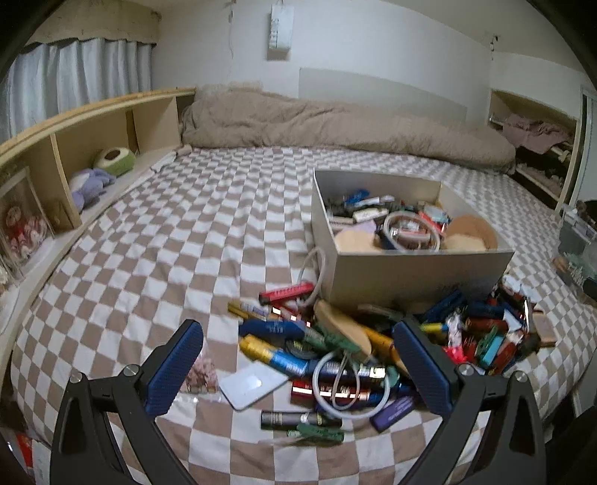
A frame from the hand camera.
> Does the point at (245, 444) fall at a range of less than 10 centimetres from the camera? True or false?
false
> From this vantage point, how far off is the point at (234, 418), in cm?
17.7 centimetres
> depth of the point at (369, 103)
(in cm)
107.9 centimetres
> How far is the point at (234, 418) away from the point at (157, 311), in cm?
17.7 centimetres
